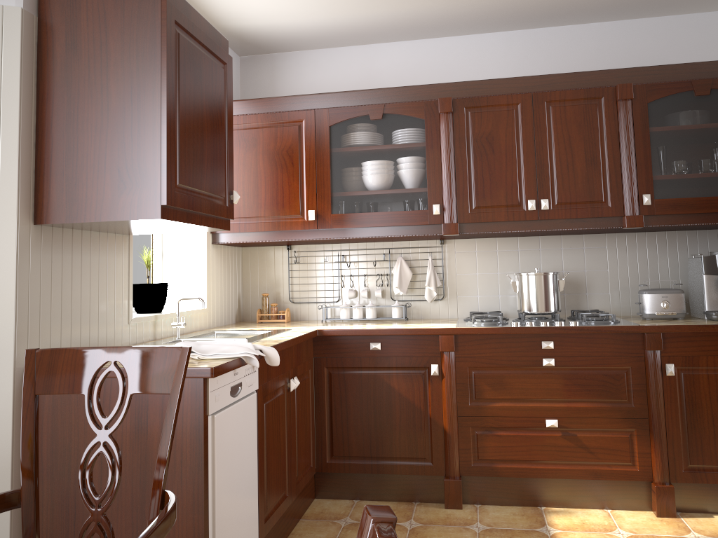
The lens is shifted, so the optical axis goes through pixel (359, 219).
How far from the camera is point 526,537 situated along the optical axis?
8.15 ft

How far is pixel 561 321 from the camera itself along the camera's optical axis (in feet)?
9.32

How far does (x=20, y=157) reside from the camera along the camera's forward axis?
1928mm

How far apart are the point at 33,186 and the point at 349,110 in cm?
165

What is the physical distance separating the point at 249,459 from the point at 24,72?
4.80 feet

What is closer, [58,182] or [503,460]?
[58,182]

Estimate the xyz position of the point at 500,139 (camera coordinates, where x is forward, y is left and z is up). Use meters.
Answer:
(3.06, -0.70, 0.40)

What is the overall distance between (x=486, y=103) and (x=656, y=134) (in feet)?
2.66

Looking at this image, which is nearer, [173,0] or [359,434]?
[173,0]

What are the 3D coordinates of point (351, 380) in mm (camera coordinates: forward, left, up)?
(2979, 35, -773)

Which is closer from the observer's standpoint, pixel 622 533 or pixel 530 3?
pixel 622 533

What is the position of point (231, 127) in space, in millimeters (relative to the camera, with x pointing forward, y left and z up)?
(2447, 503, 365)

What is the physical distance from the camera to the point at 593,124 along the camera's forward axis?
2989mm

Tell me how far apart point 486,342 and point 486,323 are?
0.10 m

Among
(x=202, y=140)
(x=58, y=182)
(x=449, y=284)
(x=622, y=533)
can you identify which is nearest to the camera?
(x=58, y=182)

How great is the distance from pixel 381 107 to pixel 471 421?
159cm

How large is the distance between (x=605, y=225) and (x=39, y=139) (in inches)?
95.3

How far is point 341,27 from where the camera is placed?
3.45 metres

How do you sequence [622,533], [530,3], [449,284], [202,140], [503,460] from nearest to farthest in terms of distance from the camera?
[202,140], [622,533], [503,460], [530,3], [449,284]

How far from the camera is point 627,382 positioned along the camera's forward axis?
2.76 meters

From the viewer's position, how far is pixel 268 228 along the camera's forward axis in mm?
3243

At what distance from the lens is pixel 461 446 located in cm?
286

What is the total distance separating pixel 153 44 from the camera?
195cm
